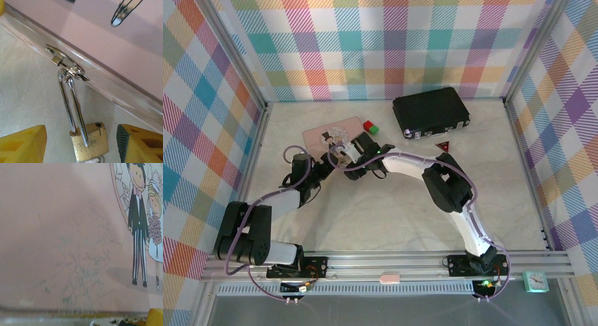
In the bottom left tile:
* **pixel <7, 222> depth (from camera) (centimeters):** 5.9
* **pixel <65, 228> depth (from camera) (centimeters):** 7.9
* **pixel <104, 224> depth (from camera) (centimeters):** 10.1
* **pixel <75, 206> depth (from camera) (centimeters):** 8.6
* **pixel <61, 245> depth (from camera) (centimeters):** 7.6
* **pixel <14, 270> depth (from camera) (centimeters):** 5.8
